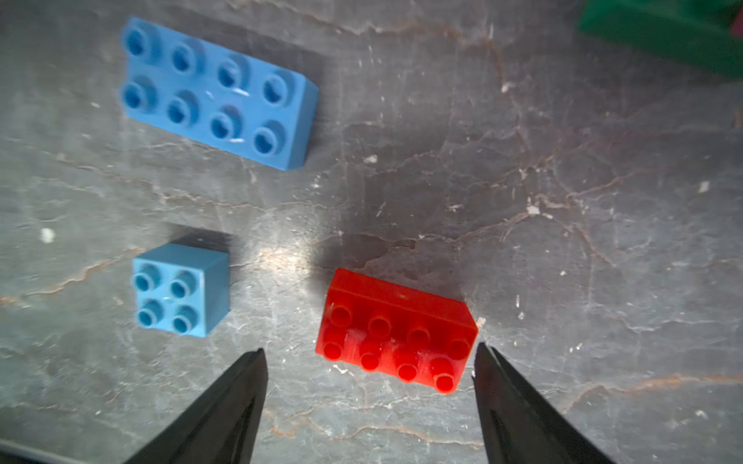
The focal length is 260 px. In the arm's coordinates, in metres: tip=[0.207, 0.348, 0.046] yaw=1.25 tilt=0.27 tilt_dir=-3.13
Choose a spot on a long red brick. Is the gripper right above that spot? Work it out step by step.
Long red brick: at (396, 329)
Where the gripper would land: (381, 348)
Gap right in the picture ≈ 0.006 m
Gap up in the picture ≈ 0.008 m
Picture right, in the arm's axes = (cos(yaw), sin(yaw)) = (cos(1.25), sin(1.25)) = (0.315, 0.949)
Picture up, in the arm's axes = (-sin(yaw), cos(yaw)) = (-0.949, 0.315)
Move = gap right × picture right + gap up × picture up = 0.006 × (0.315, 0.949) + 0.008 × (-0.949, 0.315) = (-0.006, 0.008) m
Goal = tip + move = (0.207, 0.348) + (-0.006, 0.008) = (0.201, 0.356) m
Distance to move = √((-0.006)² + 0.008²) = 0.010 m
Lined up (within 0.02 m)? 0.010 < 0.02, so yes
